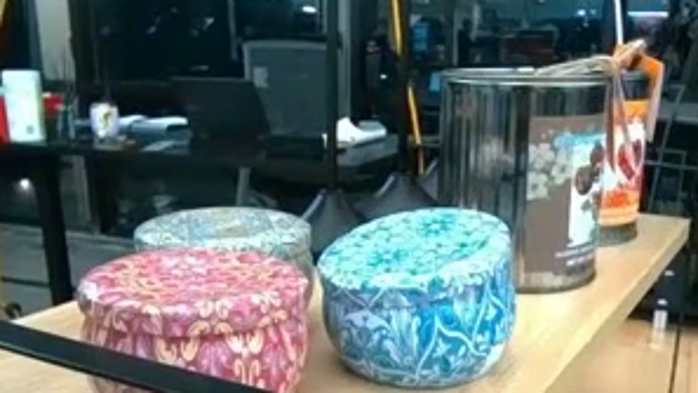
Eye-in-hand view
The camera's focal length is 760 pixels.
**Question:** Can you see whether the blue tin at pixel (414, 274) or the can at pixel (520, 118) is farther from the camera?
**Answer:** The can

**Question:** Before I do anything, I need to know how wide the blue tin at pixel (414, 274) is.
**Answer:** Around 5.8cm

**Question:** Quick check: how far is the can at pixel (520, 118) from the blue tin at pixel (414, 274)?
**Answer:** Around 11.9cm

